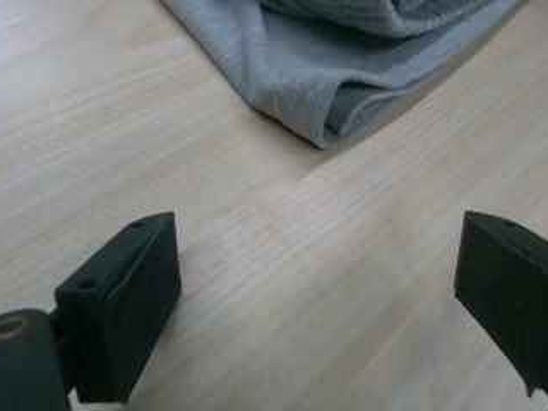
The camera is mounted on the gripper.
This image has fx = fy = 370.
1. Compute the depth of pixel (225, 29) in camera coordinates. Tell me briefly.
Maybe 14.8 cm.
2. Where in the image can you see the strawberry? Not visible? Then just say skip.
skip
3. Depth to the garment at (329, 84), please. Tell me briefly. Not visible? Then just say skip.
The camera is 11.2 cm from the garment at (329, 84).
